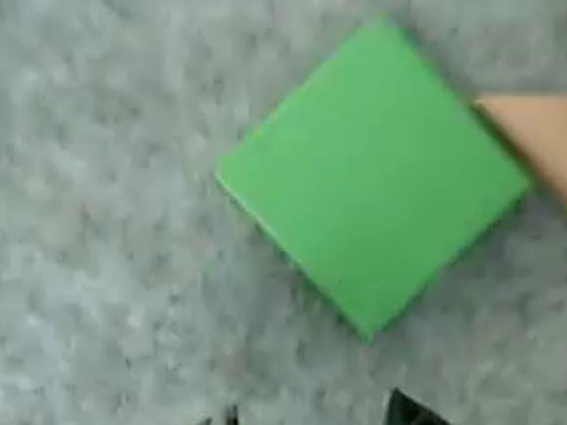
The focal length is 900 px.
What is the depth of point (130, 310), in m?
0.144
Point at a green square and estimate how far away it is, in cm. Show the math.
Position in the image: (374, 174)
Opposite edges: (290, 254), (457, 97)
Apparent span = √((457 − 290)² + (254 − 97)²) = 229 px
True span ≈ 3.4 cm
Distance from the camera = focal length × true span ÷ apparent span = 900 × 3.4 ÷ 229 = 13.4 cm
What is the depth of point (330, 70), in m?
0.133
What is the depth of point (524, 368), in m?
0.151
